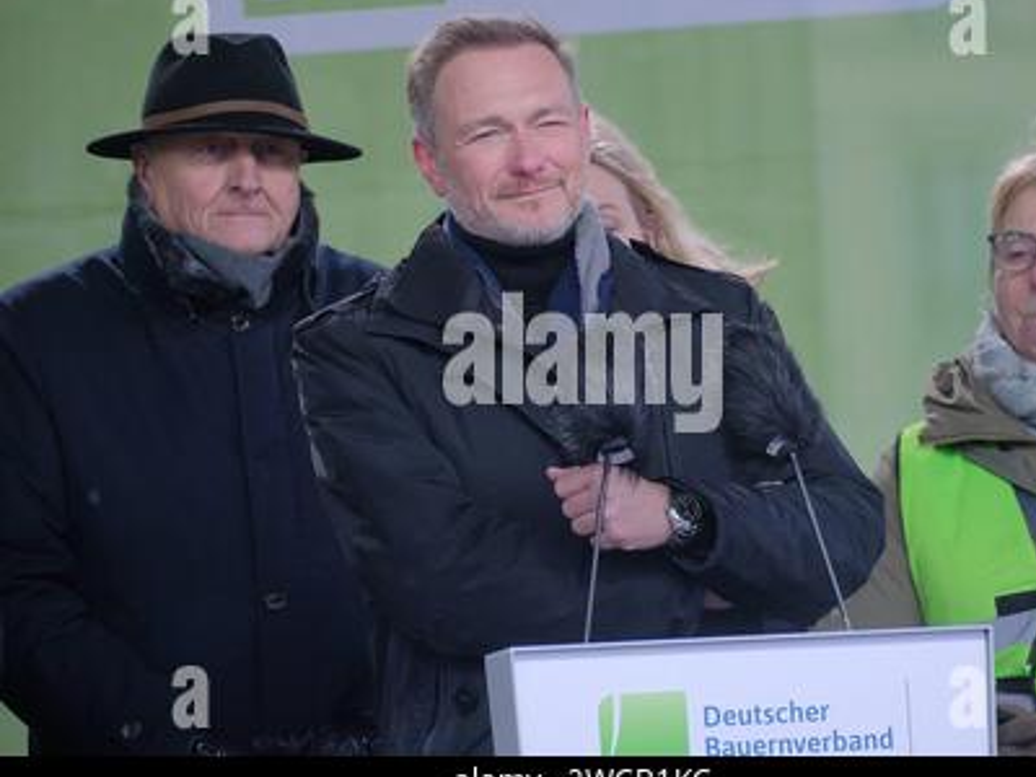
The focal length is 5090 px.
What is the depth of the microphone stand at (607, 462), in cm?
760.9
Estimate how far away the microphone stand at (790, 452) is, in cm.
778.5
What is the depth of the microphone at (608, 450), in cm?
782.8
